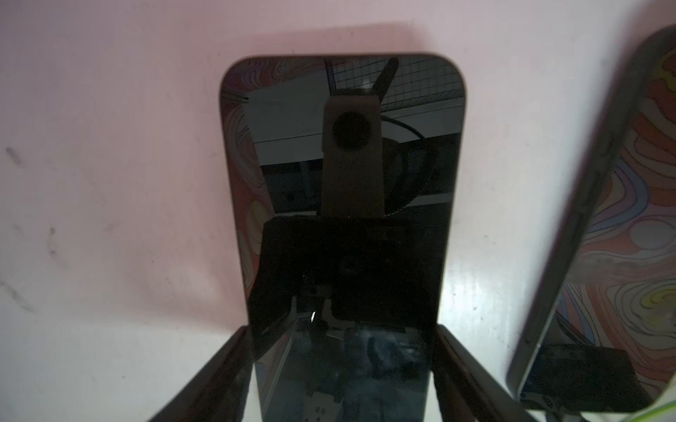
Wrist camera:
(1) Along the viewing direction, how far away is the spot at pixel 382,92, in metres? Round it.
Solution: 0.07 metres.
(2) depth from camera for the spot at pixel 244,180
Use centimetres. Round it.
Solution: 8 centimetres.
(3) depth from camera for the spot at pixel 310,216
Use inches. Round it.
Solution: 3 inches.
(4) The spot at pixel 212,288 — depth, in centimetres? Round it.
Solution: 9 centimetres.
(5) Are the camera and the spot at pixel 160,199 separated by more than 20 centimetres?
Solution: No.
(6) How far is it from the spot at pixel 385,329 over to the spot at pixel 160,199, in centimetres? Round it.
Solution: 9 centimetres.
